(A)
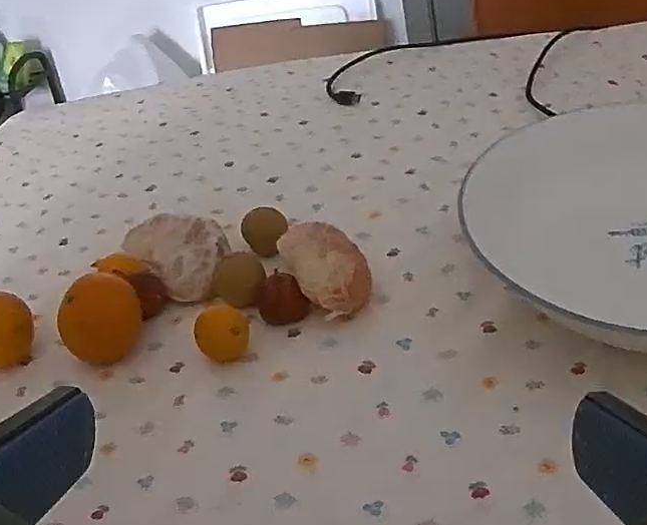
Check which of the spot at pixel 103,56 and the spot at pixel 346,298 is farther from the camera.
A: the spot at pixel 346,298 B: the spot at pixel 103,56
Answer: B
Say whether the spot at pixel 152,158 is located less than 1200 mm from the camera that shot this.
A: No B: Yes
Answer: B
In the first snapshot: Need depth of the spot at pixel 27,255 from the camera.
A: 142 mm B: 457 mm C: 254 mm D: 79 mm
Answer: B
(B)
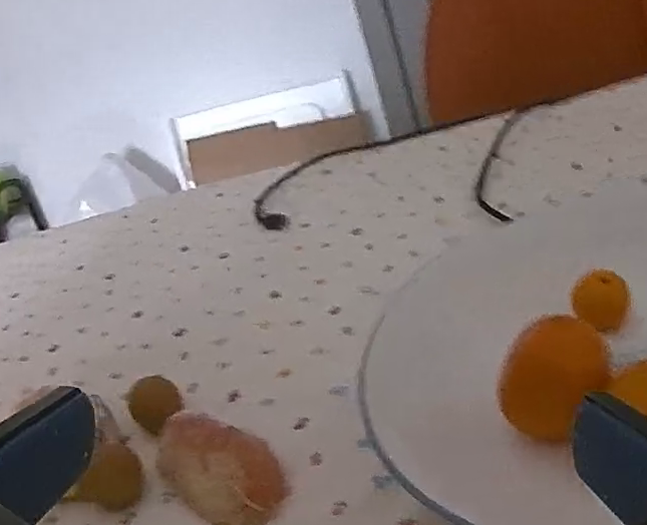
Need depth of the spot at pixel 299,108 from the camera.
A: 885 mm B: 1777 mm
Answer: B
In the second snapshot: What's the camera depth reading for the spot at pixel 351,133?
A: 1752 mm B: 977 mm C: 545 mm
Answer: A
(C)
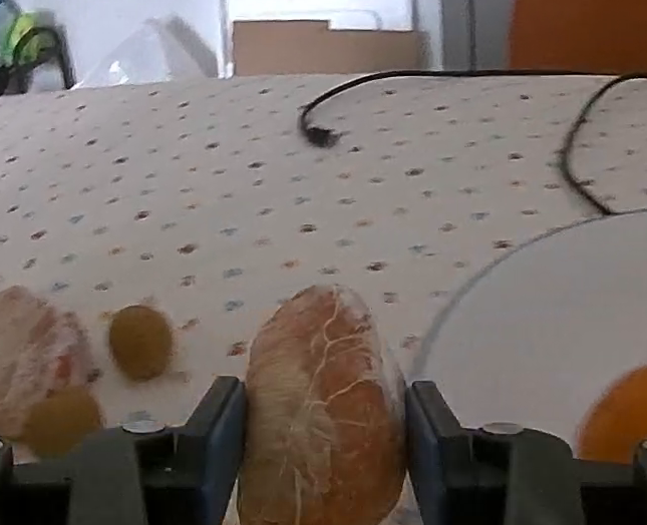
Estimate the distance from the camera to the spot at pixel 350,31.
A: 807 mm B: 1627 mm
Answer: B
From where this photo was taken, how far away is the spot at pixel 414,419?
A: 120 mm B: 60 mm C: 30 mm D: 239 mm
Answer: A
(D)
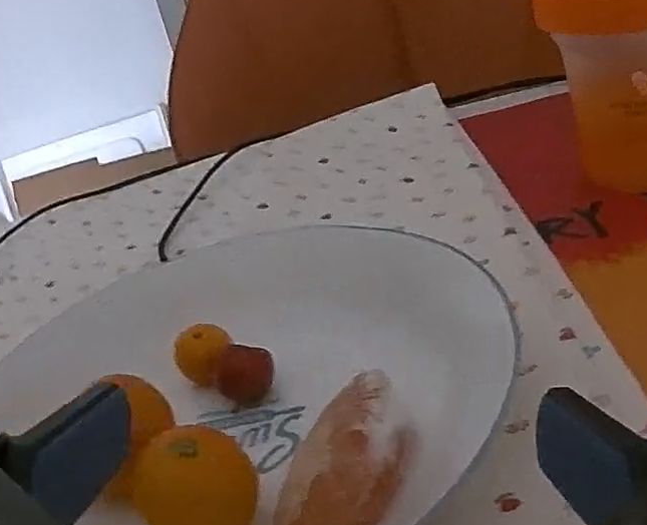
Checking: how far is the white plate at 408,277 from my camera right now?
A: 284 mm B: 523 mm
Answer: A
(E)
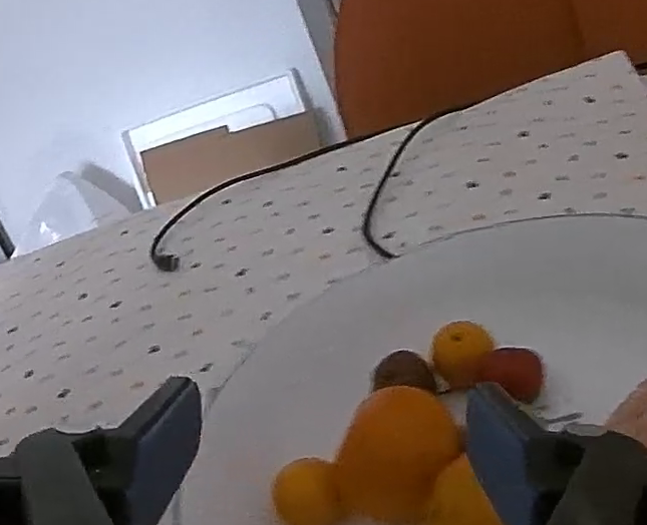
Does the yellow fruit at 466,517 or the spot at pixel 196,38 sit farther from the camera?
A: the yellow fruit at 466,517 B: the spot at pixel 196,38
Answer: B
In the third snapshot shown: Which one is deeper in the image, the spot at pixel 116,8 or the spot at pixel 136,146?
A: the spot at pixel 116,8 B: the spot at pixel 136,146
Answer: A
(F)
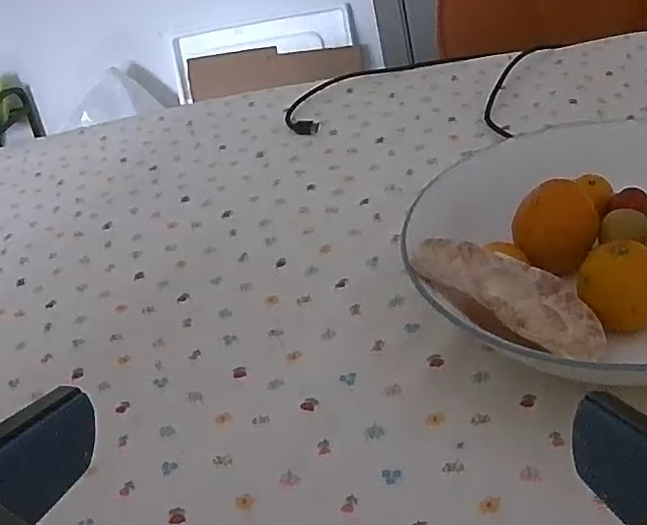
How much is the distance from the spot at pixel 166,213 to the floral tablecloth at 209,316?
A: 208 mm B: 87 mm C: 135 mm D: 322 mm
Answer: C
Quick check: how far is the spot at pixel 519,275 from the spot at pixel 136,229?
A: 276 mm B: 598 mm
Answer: A
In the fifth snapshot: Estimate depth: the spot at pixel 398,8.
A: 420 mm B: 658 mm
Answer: B
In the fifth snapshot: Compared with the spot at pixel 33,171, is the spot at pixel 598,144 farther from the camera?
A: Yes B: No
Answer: B
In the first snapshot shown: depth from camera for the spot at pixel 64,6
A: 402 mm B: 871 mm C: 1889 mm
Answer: C
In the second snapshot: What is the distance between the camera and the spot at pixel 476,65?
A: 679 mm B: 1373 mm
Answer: A
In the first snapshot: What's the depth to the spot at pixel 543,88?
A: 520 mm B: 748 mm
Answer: A
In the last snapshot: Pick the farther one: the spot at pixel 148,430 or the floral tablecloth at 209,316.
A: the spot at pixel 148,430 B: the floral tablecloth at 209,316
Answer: B
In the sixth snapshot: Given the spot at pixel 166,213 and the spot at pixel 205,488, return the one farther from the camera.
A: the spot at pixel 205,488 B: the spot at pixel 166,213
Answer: B
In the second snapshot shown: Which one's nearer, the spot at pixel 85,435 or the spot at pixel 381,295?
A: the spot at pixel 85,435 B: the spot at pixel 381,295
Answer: A
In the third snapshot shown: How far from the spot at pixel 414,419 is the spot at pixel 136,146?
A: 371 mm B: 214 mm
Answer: A
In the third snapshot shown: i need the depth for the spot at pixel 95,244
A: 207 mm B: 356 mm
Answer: B
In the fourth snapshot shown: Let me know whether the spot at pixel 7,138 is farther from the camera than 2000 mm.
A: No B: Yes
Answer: A
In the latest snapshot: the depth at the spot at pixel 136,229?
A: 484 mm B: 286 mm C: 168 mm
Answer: A
